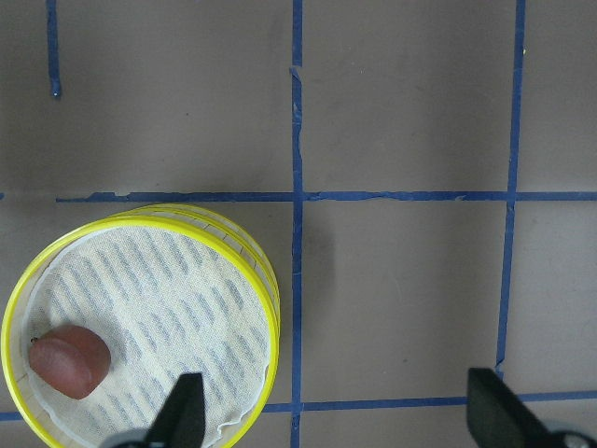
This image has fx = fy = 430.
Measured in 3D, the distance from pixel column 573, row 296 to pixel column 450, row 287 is 14.7cm.
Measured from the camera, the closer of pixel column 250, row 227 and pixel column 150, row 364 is pixel column 150, row 364.
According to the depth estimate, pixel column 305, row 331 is 47.9cm from the camera.
